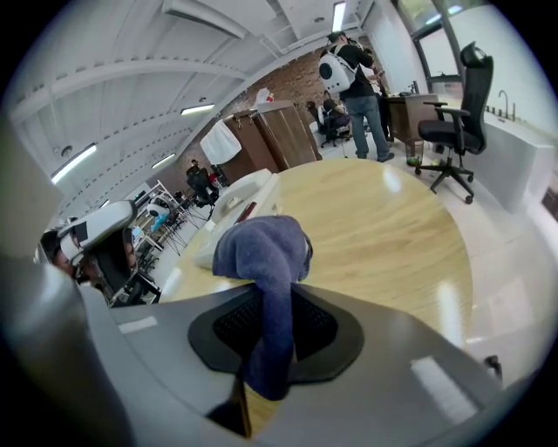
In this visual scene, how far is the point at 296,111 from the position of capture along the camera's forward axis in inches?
49.25

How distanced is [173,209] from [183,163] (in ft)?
12.61

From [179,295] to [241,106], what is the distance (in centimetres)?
480.7

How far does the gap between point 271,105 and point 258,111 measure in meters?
0.23

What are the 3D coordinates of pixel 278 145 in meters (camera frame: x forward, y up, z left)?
(0.972, 0.583, 0.018)

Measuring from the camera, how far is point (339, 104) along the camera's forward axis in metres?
2.03

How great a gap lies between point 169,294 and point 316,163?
52.1cm

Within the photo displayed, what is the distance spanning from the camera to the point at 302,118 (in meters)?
1.38

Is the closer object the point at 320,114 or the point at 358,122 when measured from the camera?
the point at 358,122

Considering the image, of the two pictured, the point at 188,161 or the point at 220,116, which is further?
the point at 188,161

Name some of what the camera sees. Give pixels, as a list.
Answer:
- cloth (267, 261)
- phone (235, 206)

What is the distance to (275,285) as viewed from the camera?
90 millimetres

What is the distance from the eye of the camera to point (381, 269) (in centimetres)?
10.0

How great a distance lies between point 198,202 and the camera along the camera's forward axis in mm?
2526

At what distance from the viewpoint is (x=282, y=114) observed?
3.423ft

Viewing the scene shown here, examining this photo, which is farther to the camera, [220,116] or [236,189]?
[220,116]

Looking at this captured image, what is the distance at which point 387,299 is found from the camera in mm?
80

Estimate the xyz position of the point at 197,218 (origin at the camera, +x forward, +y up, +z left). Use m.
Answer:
(3.173, -0.016, 2.239)
